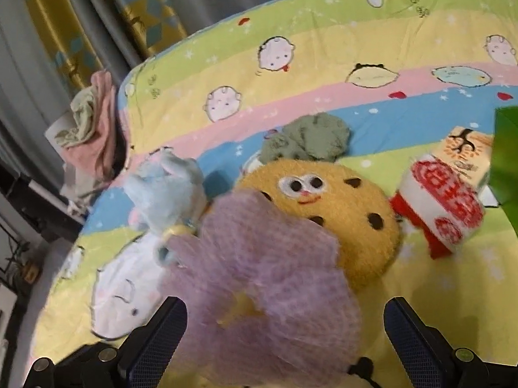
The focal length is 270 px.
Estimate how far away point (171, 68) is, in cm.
45.9
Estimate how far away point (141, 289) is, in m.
0.252
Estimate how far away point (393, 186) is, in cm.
21.6
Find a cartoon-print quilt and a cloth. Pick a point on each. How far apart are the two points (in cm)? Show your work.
Cartoon-print quilt: at (415, 54), depth ≈ 36.4 cm
Cloth: at (322, 136), depth ≈ 25.4 cm
Offset across the image ≈ 29.6 cm
Depth offset = 36.4 - 25.4 = 11.0 cm
Distance = √(offset across the image² + depth offset²) = √(29.6² + 11.0²) = 31.6 cm
